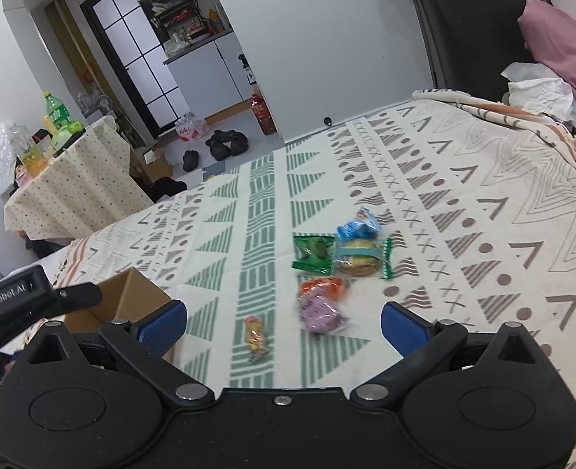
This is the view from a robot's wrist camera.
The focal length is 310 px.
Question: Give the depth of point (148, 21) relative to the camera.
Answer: Estimated at 231.7 cm.

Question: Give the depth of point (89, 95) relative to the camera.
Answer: Estimated at 249.6 cm.

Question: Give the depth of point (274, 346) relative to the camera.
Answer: Estimated at 31.5 cm.

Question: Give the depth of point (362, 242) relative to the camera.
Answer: Estimated at 35.5 cm.

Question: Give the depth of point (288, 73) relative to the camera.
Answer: Estimated at 141.2 cm.

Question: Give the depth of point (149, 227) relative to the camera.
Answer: Estimated at 67.2 cm.

